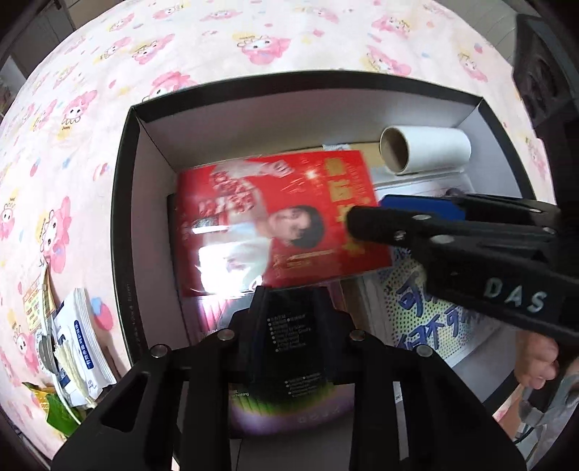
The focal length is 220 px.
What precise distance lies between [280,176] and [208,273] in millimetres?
79

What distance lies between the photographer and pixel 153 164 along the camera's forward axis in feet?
0.38

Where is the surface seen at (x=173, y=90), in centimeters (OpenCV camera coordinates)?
(-13.6, -17.2, 19.5)

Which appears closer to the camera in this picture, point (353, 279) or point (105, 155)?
point (353, 279)

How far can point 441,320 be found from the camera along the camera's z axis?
139 millimetres

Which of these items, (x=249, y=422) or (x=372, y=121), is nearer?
(x=249, y=422)

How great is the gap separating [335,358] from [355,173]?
0.420 feet

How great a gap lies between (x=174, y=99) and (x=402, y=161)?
0.17 m

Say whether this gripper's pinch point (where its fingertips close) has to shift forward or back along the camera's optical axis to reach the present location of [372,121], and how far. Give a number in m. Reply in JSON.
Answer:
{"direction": "forward", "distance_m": 0.022}

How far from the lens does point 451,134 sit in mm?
156

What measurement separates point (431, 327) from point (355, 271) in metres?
0.09

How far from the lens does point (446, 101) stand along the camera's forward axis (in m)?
0.13

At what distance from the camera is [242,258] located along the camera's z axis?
0.13 meters

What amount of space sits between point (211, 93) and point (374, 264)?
0.475 ft

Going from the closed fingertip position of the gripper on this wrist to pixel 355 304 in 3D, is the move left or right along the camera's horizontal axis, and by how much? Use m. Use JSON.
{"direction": "right", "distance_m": 0.045}

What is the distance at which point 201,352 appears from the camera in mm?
64

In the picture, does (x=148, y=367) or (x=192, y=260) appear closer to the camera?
(x=148, y=367)

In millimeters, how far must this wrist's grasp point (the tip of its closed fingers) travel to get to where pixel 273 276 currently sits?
14

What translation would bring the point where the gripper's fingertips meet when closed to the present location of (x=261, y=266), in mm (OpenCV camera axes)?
(-16, -17, 3)

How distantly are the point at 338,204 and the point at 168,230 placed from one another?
11.5 centimetres

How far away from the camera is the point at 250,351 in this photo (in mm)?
68

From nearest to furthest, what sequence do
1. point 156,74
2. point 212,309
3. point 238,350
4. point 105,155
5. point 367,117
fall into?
point 238,350 < point 212,309 < point 367,117 < point 105,155 < point 156,74

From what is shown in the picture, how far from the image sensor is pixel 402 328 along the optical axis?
136mm

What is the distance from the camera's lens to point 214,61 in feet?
0.69

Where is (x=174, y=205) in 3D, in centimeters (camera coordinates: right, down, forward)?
(-7.7, -2.1, 13.7)

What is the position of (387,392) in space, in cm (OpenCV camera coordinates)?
(2.8, 4.4, 4.7)

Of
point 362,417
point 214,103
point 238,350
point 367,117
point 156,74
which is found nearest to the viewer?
point 362,417
